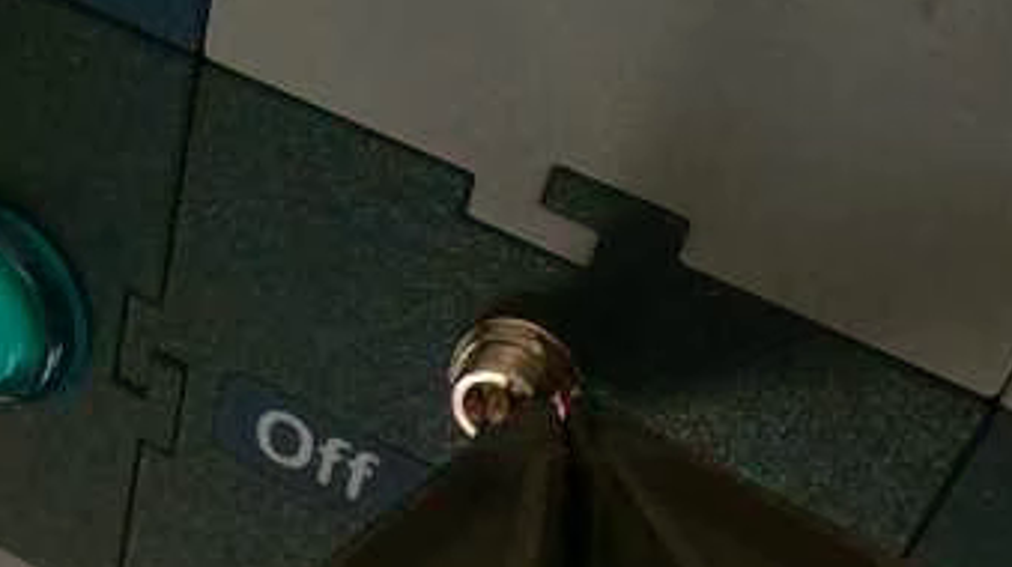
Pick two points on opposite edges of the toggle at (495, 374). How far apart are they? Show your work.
Actual size ~ 1.5 cm
Opposite edges: (449, 384), (572, 359)
Size in the image = sqrt((572 - 449)**2 + (384 - 359)**2) = 126 px
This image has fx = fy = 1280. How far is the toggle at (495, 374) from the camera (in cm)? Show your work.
Depth = focal length * actual size / size in the image = 1280 * 1.5 / 126 = 15.2 cm
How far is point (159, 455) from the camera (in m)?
0.183
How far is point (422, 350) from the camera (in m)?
0.159
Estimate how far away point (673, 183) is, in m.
0.137
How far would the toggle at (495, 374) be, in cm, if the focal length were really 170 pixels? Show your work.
Depth = focal length * actual size / size in the image = 170 * 1.5 / 126 = 2.0 cm
